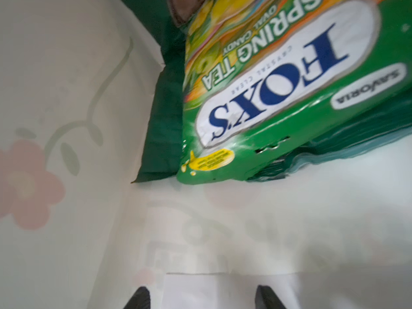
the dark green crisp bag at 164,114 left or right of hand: left
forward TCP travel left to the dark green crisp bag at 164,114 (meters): 0.128
